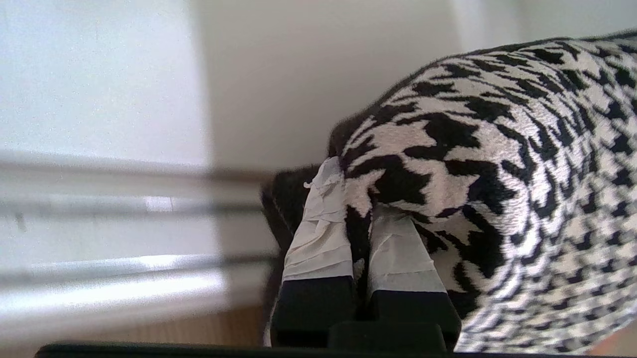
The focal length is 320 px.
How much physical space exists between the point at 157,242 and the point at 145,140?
0.074 m

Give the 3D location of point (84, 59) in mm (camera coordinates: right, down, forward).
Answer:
(-157, -84, 214)

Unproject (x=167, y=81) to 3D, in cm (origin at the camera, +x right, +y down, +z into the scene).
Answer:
(-11.4, -7.7, 24.3)

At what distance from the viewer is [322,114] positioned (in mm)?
320

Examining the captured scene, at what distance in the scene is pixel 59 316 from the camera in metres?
0.199

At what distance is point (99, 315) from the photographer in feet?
0.691

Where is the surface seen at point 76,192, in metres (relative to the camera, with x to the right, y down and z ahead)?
(-0.157, 0.005, 0.208)

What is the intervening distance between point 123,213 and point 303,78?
0.192 metres

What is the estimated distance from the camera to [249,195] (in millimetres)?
273

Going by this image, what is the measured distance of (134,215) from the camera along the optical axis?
224 mm

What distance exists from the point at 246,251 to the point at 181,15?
0.645 ft

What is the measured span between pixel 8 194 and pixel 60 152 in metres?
0.035

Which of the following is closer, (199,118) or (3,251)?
(3,251)

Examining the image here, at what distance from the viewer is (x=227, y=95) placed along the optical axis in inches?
10.55

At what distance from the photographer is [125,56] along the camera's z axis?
0.229m

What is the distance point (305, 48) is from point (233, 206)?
0.547ft

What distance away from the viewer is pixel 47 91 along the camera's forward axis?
0.201 metres

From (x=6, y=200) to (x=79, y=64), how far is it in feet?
0.312

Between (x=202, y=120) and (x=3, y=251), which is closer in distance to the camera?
(x=3, y=251)

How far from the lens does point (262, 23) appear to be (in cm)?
28.7
